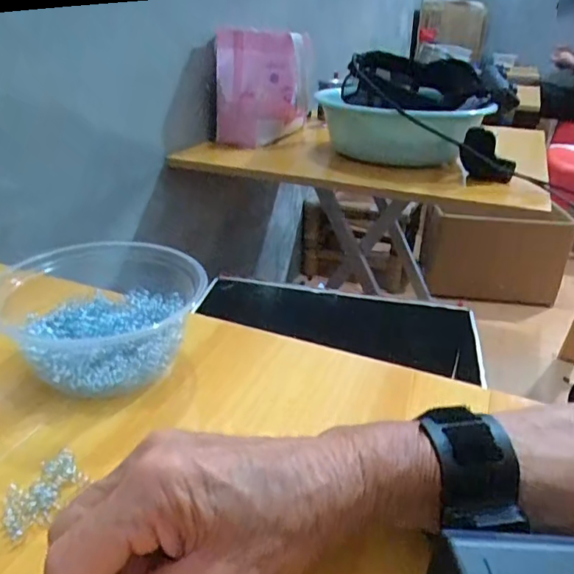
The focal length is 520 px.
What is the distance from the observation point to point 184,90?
93.5 cm

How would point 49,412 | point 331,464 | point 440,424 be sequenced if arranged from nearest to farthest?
point 331,464 → point 440,424 → point 49,412

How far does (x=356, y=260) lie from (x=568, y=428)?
1345 mm

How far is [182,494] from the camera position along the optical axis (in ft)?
0.60

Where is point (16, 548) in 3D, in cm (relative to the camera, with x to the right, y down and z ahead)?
(-12.4, 12.0, 23.9)

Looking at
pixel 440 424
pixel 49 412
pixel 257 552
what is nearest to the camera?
pixel 257 552

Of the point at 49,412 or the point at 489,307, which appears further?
the point at 489,307

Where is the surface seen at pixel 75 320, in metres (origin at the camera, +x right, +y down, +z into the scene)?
(-0.146, 0.023, 0.360)

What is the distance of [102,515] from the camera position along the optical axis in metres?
0.18

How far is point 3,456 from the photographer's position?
0.942 feet

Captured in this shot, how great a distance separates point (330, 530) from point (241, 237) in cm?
124.1

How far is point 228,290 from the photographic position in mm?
810

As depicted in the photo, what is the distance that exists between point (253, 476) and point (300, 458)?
0.92 inches

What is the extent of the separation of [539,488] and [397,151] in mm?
715

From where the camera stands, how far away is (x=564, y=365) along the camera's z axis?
4.024ft

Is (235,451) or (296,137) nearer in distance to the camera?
(235,451)

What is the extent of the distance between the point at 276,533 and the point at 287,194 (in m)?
1.29

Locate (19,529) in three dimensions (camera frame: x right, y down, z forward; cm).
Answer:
(-12.6, 11.4, 24.6)

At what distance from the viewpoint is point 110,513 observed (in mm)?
183

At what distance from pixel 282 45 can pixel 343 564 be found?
885 mm

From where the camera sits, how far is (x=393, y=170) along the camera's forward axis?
849 mm

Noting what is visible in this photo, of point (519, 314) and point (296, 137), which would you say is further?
point (519, 314)

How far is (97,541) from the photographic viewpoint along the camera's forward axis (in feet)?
0.59
